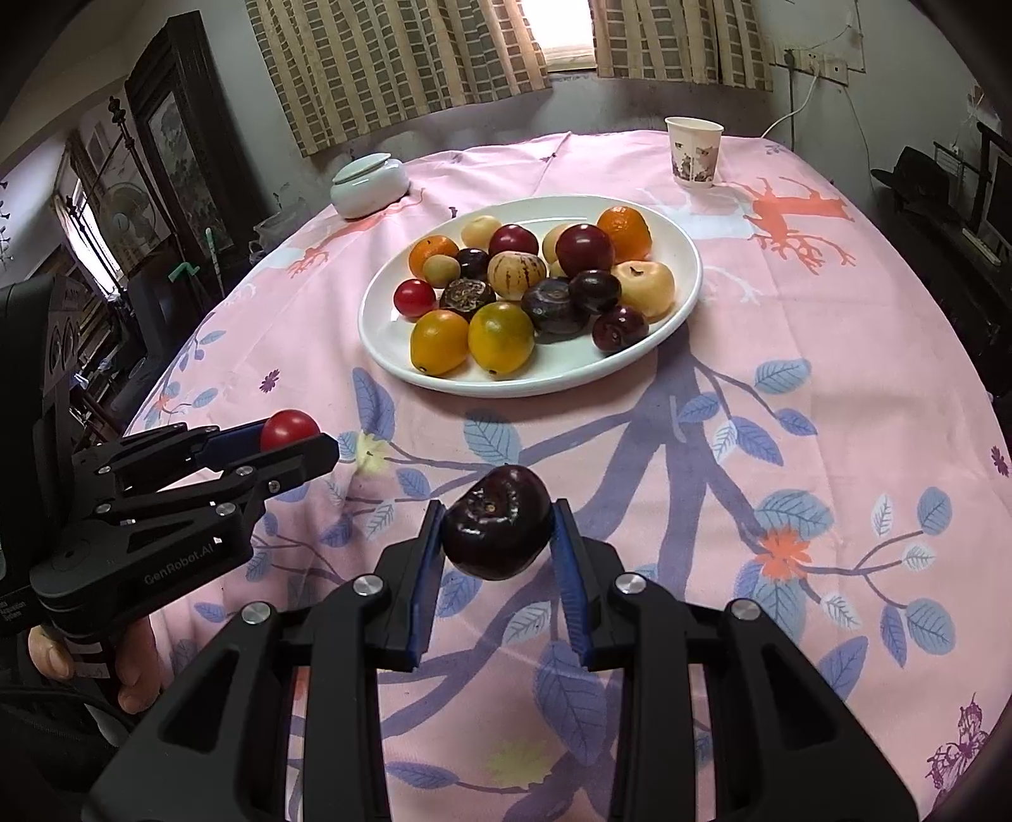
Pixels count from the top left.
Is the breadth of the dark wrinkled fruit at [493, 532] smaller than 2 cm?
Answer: nope
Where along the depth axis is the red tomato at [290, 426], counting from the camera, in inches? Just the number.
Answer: 6.2
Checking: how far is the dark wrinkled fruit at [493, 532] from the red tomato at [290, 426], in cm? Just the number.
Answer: 11.2
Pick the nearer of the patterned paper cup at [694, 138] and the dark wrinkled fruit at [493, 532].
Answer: dark wrinkled fruit
